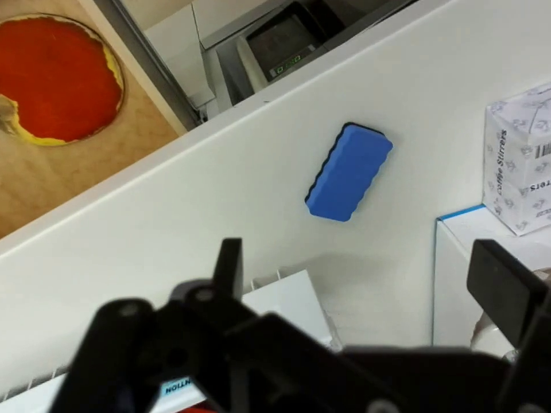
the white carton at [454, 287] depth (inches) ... 21
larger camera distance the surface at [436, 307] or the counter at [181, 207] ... surface at [436, 307]
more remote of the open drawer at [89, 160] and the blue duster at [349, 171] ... open drawer
